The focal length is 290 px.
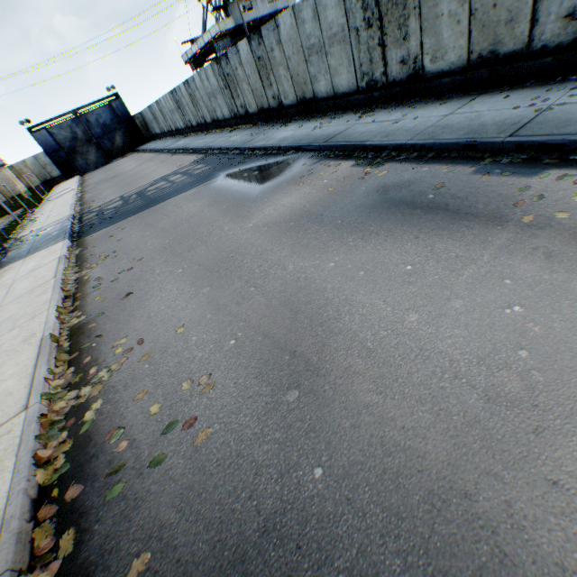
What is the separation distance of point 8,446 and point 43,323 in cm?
284

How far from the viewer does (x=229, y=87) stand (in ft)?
53.4

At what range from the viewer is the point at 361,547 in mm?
1734

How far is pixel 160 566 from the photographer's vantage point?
2.00m

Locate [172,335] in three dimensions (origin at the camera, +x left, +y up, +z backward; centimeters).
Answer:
(161, -66, -401)

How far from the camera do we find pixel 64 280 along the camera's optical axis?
702 cm

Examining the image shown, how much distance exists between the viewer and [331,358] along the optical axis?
2.84 m

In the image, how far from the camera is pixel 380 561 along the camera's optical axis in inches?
65.5

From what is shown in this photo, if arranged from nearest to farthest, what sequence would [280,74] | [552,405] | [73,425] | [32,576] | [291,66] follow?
[552,405] → [32,576] → [73,425] → [291,66] → [280,74]

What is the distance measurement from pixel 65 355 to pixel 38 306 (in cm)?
237

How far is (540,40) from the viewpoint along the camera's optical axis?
5801 mm

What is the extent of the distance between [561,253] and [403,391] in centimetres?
219

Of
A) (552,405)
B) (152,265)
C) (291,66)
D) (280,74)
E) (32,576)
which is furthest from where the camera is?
(280,74)

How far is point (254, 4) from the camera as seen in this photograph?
1150 inches

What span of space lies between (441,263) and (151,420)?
142 inches

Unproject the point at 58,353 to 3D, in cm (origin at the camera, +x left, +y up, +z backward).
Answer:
(366, -104, -458)

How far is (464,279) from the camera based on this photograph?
3.03 meters

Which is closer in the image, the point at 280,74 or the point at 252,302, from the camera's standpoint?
the point at 252,302

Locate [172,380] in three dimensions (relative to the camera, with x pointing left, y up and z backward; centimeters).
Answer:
(134, -107, -334)

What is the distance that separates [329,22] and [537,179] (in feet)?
29.6

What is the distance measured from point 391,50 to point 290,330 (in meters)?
9.19

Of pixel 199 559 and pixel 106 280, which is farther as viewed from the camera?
pixel 106 280

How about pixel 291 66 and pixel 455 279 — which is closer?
pixel 455 279
